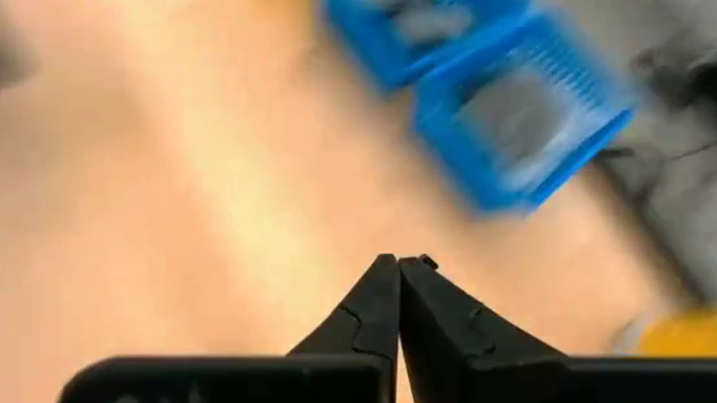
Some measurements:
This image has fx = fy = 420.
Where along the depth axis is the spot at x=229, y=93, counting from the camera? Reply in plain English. The camera depth at the spot at x=229, y=93 is 11.5 in.
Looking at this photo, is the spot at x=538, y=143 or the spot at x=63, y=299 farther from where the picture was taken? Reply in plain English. Between the spot at x=538, y=143 and the spot at x=63, y=299, the greater distance from the camera belongs to the spot at x=538, y=143.
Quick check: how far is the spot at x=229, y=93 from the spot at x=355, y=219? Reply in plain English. The segment joining the spot at x=229, y=93 and the spot at x=355, y=219 has a length of 5.0 in.
